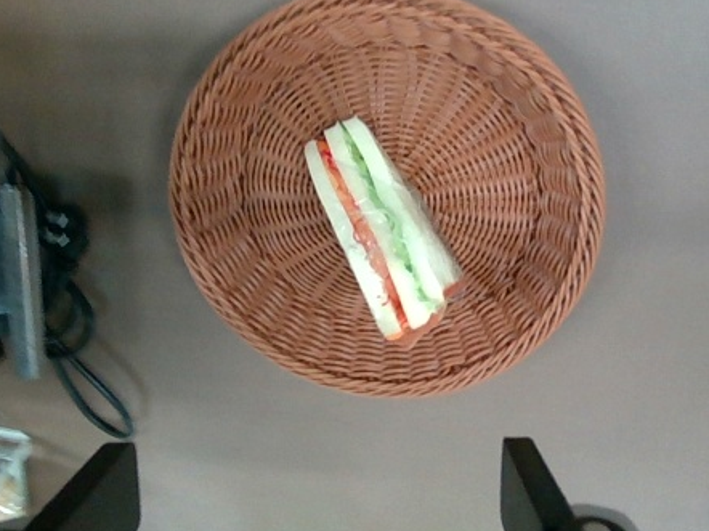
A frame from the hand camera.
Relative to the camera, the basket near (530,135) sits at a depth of 41.8 cm.
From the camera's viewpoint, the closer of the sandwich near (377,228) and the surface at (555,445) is the sandwich near (377,228).
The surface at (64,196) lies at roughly 50.7 cm from the camera.
